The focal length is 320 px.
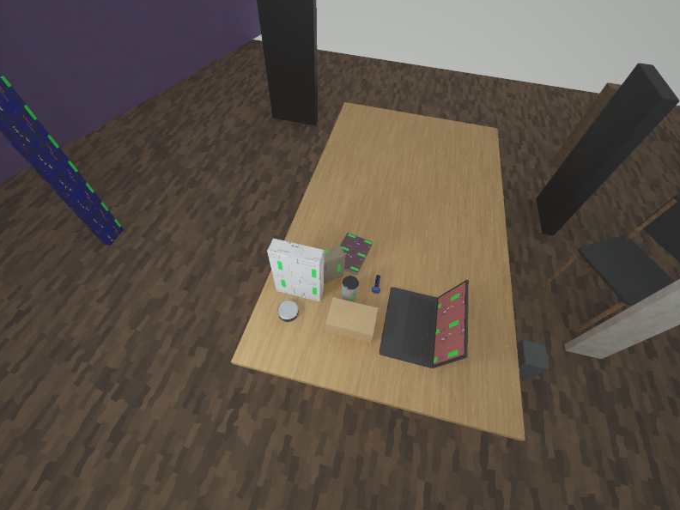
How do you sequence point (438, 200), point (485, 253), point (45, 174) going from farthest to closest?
point (45, 174), point (438, 200), point (485, 253)

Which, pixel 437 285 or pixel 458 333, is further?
pixel 437 285

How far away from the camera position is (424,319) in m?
1.33

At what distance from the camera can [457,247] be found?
5.161 feet

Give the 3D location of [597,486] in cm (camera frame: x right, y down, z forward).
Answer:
(139.6, 125.7, 173.6)

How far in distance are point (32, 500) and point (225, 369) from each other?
104.6 cm

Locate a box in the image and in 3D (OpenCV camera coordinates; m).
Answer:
[351,319], at (0.046, 0.253, 1.240)

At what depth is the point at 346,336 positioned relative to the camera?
4.188ft

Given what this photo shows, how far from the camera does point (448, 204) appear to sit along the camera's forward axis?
1744mm

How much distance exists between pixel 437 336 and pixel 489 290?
0.37m

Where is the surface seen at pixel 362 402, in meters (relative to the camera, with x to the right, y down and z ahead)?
(0.139, 0.890, 1.927)

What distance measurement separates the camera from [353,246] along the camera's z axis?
5.014 feet

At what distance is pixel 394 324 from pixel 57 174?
7.330ft

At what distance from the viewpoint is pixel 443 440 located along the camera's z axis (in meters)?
1.83

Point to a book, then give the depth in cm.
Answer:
[355,251], 151.1 cm

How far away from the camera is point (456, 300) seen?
124.7 centimetres

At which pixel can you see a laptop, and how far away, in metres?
(427, 326), 1.310 metres

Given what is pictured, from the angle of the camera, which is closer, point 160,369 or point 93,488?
point 93,488

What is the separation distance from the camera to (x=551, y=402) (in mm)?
1977

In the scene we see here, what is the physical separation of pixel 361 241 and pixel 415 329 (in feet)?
1.60
